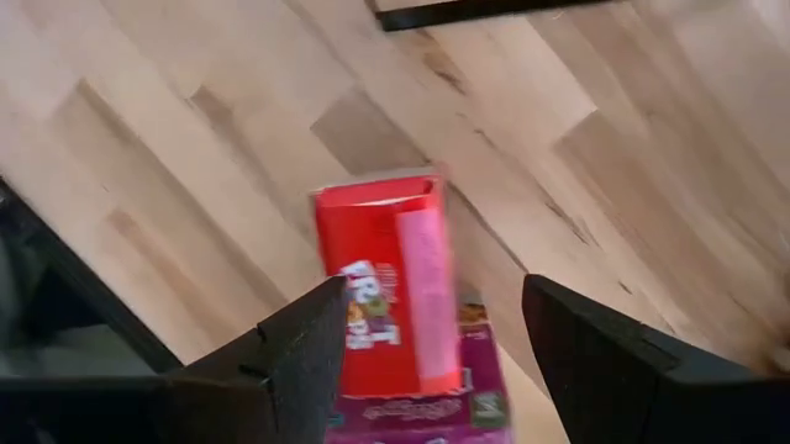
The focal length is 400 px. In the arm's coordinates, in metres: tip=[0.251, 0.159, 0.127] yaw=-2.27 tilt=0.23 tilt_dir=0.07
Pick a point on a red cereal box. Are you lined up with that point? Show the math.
Red cereal box: at (383, 286)
Going straight down, the gripper lands at: (444, 271)
Error right in the picture ≈ -0.019 m
Error up in the picture ≈ -0.004 m
Picture right, in the arm's axes = (cos(yaw), sin(yaw)) = (cos(-2.27), sin(-2.27)) = (-0.644, -0.765)
Picture up, in the arm's axes = (-sin(yaw), cos(yaw)) = (0.765, -0.644)
Move = error right × picture right + error up × picture up = -0.019 × (-0.644, -0.765) + (-0.004) × (0.765, -0.644) = (0.009, 0.017) m
Target = tip + move = (0.251, 0.159) + (0.009, 0.017) = (0.260, 0.176) m
Distance to move = √(0.009² + 0.017²) = 0.019 m
Lined up (within 0.02 m)? 0.019 < 0.02, so yes
